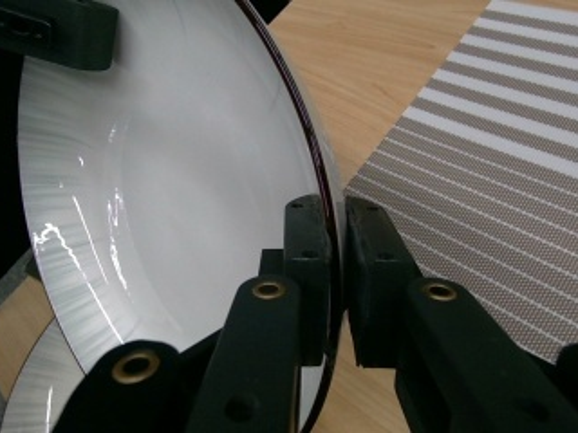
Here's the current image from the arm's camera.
Query: From where this photo was taken, how far away is the spot at pixel 275,186, in meters?
Result: 0.130
Query: Estimate depth: the spot at pixel 100,74. [meters]
Result: 0.173
Query: What's the camera depth reading for the spot at pixel 114,62, in meters?
Result: 0.166
Query: Distance of the spot at pixel 456,244 from the lens, in meters?
Result: 0.243
